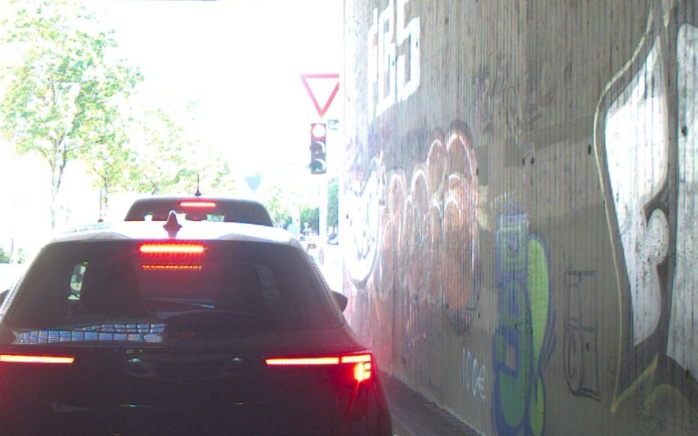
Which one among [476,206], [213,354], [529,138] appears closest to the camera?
[213,354]

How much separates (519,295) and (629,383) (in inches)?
74.7

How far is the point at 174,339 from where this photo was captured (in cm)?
432

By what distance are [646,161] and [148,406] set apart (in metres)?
2.86

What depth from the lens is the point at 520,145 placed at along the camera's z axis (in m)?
7.90

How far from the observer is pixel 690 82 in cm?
535

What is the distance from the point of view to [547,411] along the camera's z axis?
23.9ft

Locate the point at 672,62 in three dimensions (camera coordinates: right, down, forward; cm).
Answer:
(146, -67, 559)

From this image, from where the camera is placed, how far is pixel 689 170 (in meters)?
5.35

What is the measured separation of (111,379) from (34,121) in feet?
167

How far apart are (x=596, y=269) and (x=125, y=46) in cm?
4976

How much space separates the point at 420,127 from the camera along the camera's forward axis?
11.0 m

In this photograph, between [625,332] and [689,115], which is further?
[625,332]

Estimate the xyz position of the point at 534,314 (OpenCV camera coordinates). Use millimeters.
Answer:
(1149, 573, 7556)

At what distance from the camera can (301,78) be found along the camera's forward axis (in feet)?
65.1

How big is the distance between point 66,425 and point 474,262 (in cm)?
521

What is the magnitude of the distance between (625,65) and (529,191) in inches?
67.4

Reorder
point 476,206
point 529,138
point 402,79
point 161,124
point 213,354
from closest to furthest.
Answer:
point 213,354 < point 529,138 < point 476,206 < point 402,79 < point 161,124

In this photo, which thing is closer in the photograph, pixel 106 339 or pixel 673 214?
pixel 106 339

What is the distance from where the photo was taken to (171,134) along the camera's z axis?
7848 centimetres

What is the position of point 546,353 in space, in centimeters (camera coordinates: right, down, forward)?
(119, 78, 734)

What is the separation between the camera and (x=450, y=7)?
32.3 feet

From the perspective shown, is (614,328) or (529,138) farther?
(529,138)
